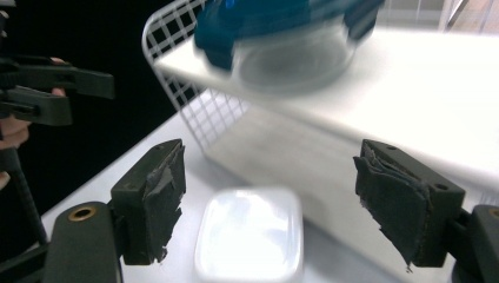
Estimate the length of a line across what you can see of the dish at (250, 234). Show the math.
True size ≈ 12.5 cm
Opposite edges: (198, 234), (303, 234)
Size in pixels = 303 - 198 = 105 px
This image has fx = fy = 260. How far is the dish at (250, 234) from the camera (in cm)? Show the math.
Depth = focal length * true size / size in pixels = 260 * 12.5 / 105 = 31.0 cm
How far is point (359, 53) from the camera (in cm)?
24.1
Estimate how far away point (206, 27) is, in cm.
20.1
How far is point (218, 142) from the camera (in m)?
0.50
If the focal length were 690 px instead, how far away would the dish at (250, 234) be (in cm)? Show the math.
Depth = focal length * true size / size in pixels = 690 * 12.5 / 105 = 82.1 cm
